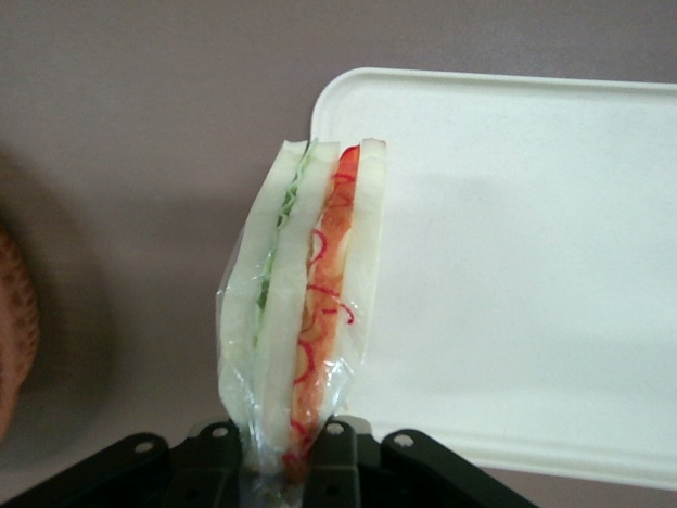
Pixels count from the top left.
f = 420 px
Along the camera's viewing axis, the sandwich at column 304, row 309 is 4.8 in out.
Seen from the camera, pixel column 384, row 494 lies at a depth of 4.1 in.
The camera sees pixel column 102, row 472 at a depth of 3.8 in.
